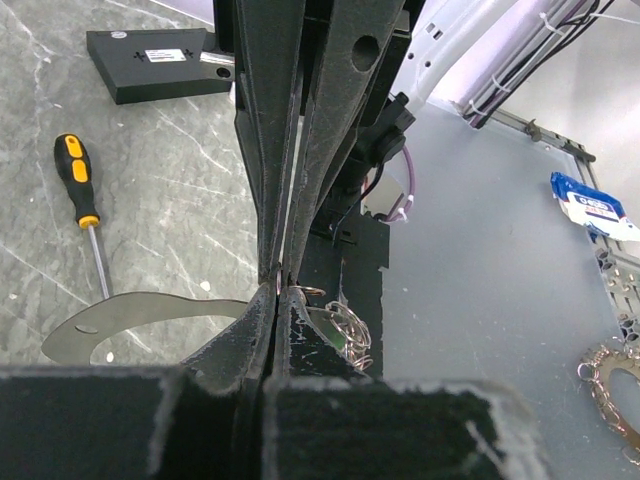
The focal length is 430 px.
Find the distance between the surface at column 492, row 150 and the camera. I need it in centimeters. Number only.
75.8

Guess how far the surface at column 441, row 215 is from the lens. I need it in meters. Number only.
0.609

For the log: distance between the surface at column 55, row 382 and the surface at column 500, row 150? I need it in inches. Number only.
32.6

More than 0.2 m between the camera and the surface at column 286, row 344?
No

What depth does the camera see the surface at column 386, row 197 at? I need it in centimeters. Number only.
58.2

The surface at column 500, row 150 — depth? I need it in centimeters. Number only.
77.0

